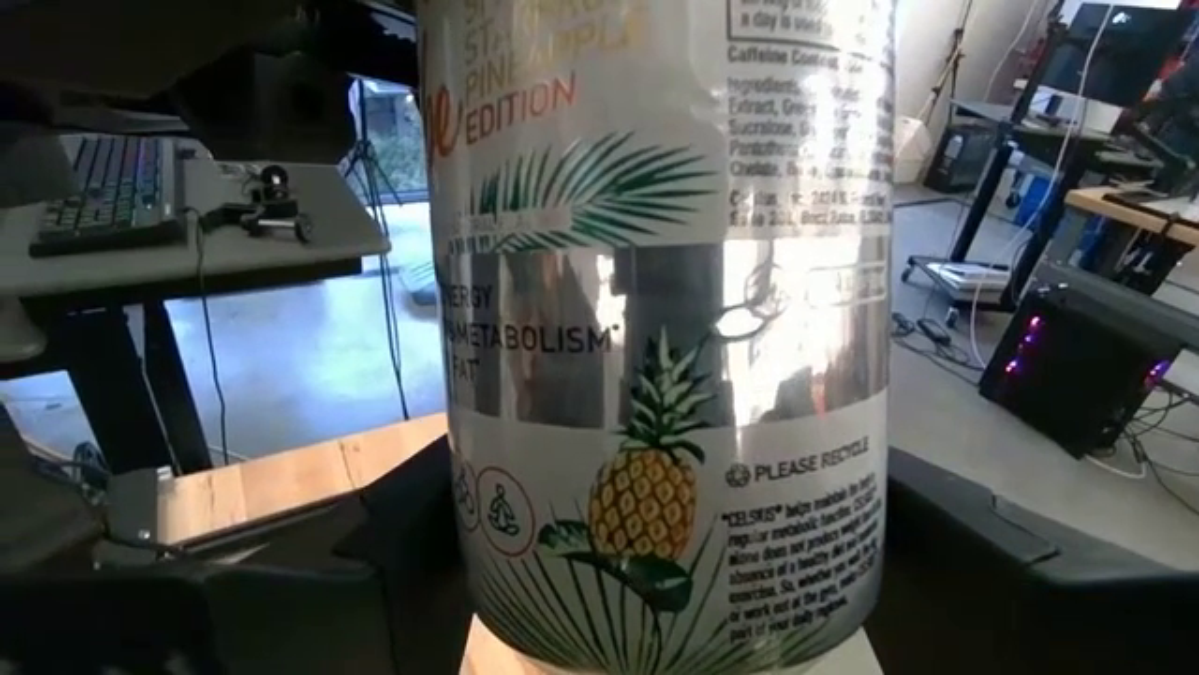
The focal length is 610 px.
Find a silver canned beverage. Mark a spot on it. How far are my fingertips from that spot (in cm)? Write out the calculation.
Where the fingertips would meet: pixel (670, 440), depth ~ 10.9 cm
Silver canned beverage: pixel (660, 132), depth ~ 6.0 cm
Ahead = object depth - fingertip depth = 6.0 - 10.9 = -4.9 cm
Right of the fingertips ~ -0.6 cm
Down from the fingertips ~ -3.9 cm
Straight-line distance = sqrt(ahead**2 + right**2 + down**2) = sqrt((-4.9)**2 + (-0.6)**2 + (-3.9)**2) = 6.3 cm
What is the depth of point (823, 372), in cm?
6.7
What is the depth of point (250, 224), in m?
0.88
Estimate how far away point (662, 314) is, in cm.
6.2
